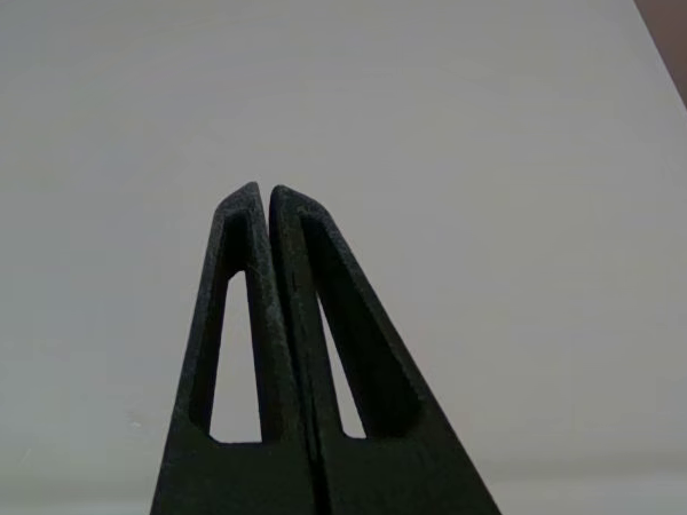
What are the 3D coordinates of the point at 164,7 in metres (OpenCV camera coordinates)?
(-0.091, -0.128, 0.363)

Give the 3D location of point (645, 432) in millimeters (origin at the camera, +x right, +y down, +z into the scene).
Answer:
(106, 63, 286)

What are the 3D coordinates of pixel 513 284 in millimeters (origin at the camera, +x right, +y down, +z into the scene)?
(66, 11, 310)

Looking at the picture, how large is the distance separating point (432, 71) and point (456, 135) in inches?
1.55

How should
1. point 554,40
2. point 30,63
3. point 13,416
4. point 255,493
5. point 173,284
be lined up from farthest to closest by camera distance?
point 554,40 → point 30,63 → point 173,284 → point 13,416 → point 255,493

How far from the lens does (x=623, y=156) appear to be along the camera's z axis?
35.2 centimetres

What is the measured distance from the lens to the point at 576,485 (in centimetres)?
26.7

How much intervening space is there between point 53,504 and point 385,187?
0.184 metres

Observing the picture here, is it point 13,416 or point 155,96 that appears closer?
point 13,416

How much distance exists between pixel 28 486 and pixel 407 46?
10.40 inches

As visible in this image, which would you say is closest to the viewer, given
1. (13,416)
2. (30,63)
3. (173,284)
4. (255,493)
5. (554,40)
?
(255,493)

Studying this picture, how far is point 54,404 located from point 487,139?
0.722ft

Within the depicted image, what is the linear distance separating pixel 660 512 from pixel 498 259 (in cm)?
10.6

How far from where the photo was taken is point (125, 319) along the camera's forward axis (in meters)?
0.276

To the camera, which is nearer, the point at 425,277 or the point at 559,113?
the point at 425,277

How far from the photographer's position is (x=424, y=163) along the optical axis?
0.335 meters

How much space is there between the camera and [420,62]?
366mm

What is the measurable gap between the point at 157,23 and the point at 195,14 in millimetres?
20

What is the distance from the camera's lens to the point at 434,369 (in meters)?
0.286

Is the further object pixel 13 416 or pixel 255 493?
pixel 13 416

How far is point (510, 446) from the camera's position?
27.5 centimetres

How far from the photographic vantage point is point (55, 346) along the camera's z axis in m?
0.266

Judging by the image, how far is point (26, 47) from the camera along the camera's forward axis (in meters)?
0.338
